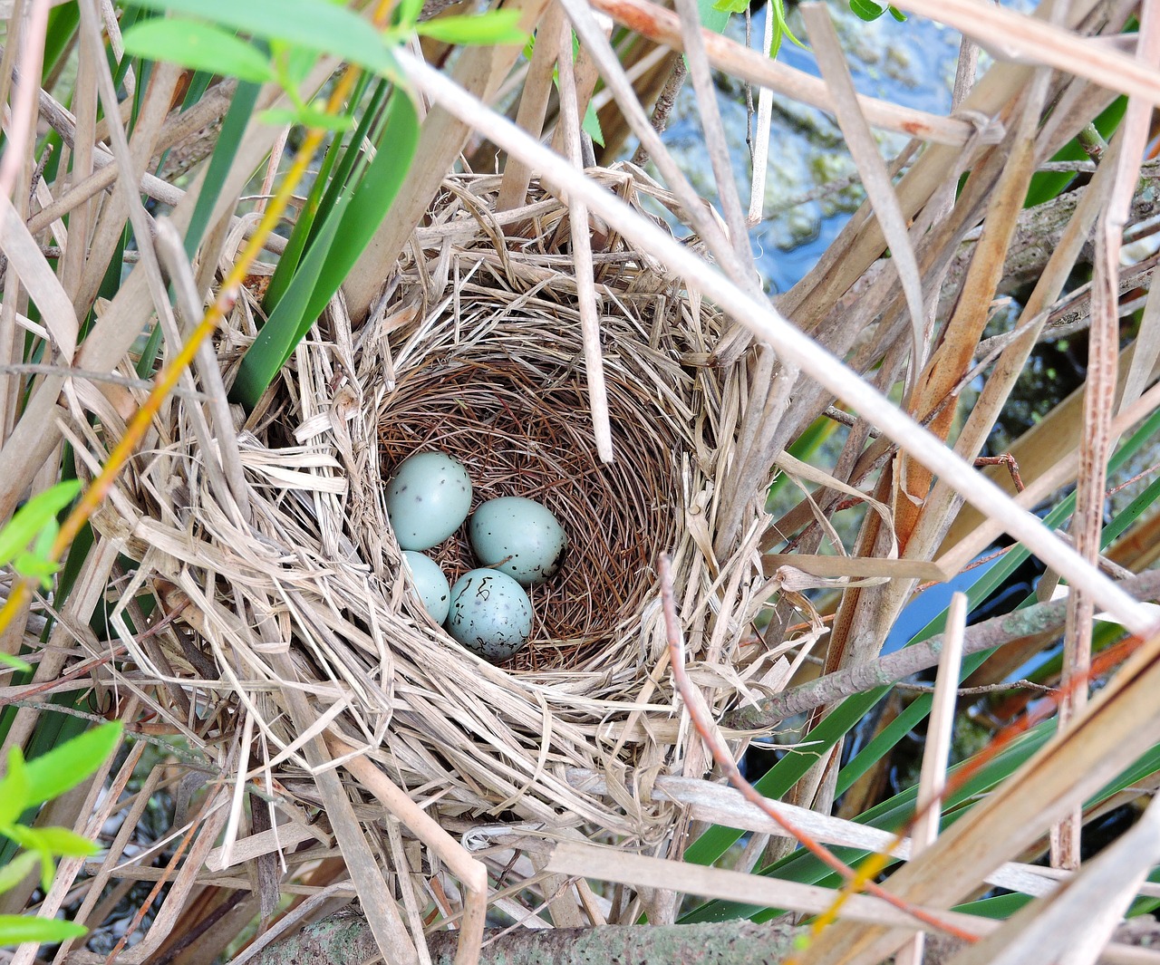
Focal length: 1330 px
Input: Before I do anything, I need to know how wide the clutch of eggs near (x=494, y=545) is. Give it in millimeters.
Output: Maybe 38 mm.
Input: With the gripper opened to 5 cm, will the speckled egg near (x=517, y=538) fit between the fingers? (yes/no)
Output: yes
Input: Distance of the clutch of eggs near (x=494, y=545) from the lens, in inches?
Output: 13.7 in or so.
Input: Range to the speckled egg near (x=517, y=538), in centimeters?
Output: Its depth is about 34.5 cm.
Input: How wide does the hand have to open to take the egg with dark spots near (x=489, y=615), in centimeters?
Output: 2.1 cm or so.
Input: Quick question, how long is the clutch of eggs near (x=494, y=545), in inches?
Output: Looks like 2.1 in.
